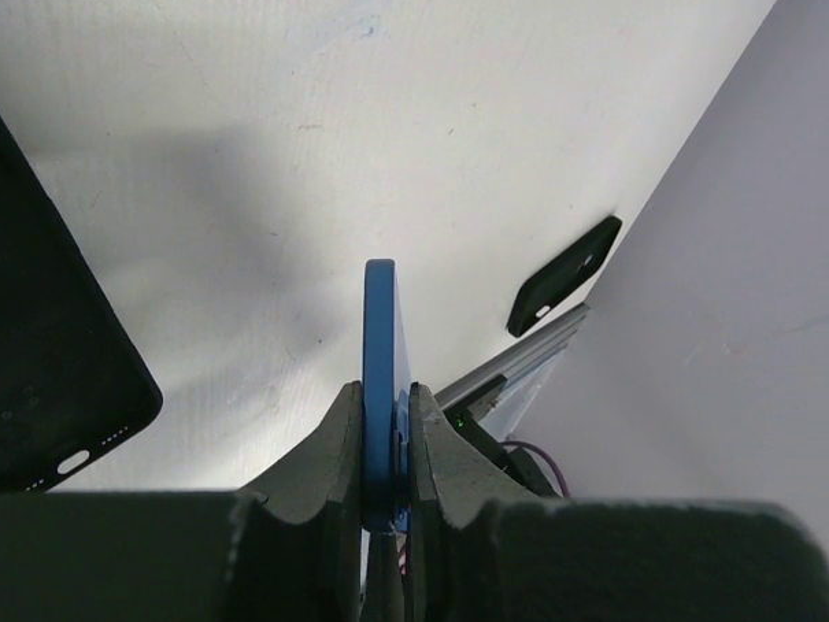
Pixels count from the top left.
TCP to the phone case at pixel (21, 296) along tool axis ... 1.9 centimeters.
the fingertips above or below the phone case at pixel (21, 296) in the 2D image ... Below.
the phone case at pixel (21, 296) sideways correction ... Left by 10.2 centimeters.
